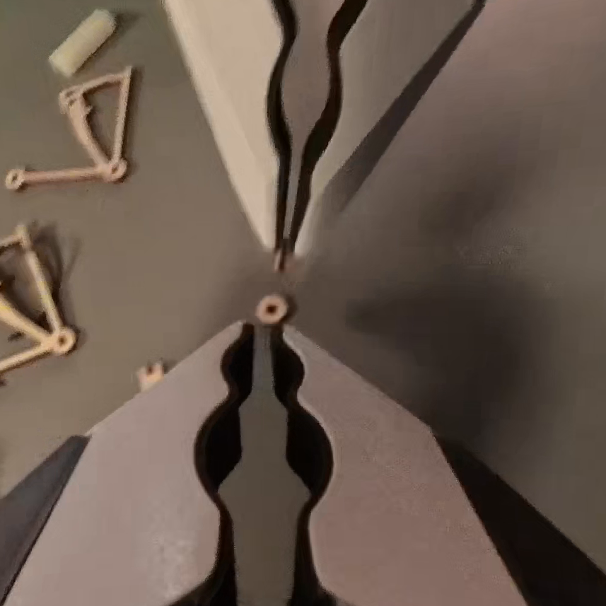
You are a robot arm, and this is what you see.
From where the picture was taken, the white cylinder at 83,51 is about 23 centimetres away.
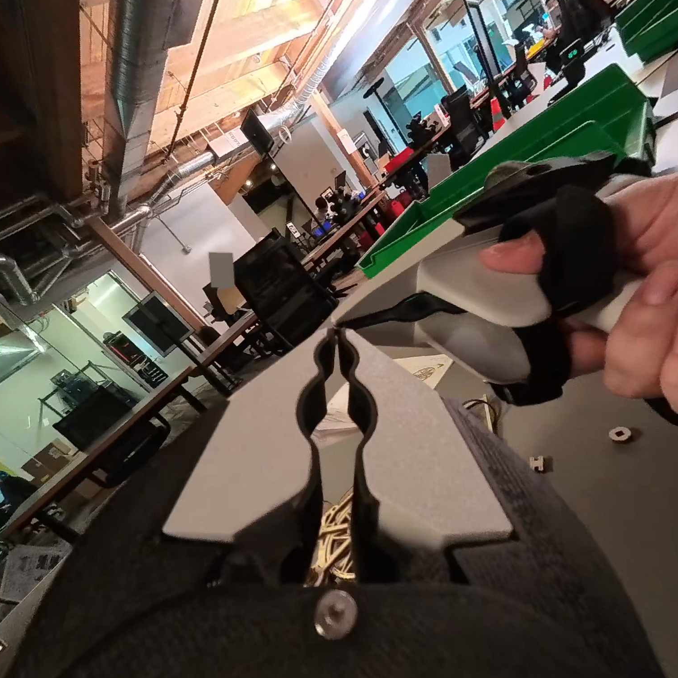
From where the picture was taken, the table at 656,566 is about 13 centimetres away.
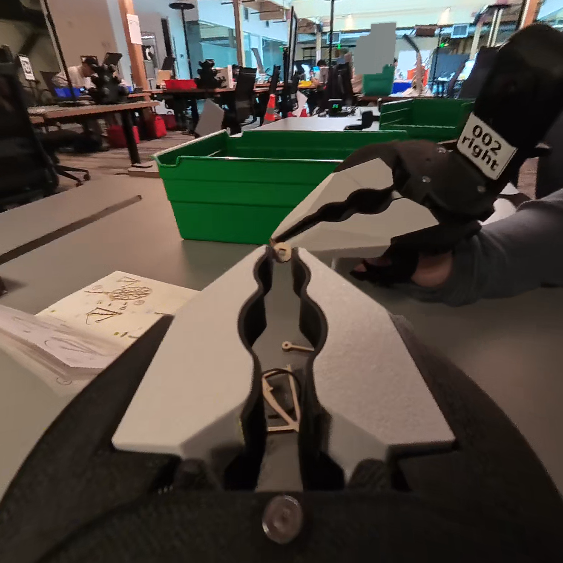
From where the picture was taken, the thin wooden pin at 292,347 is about 25 centimetres away.
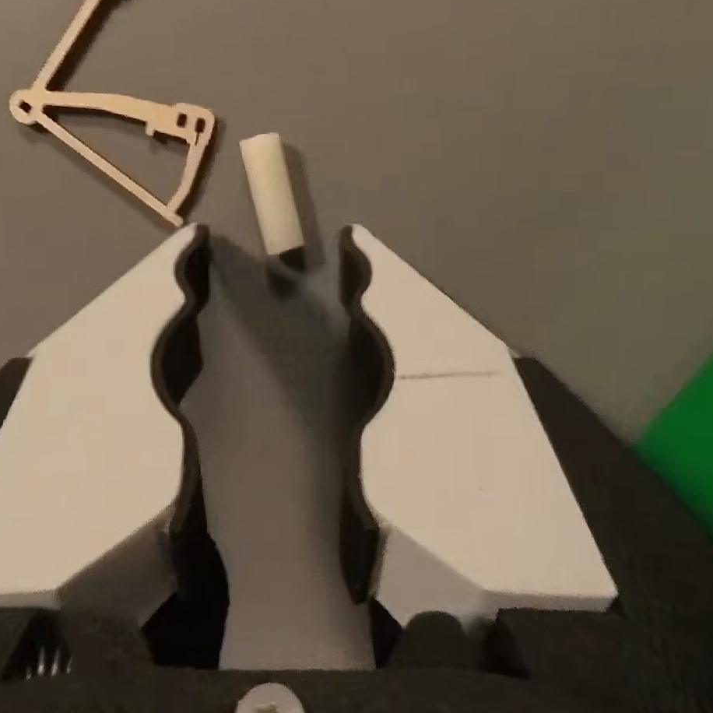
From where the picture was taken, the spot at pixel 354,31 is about 14 centimetres away.
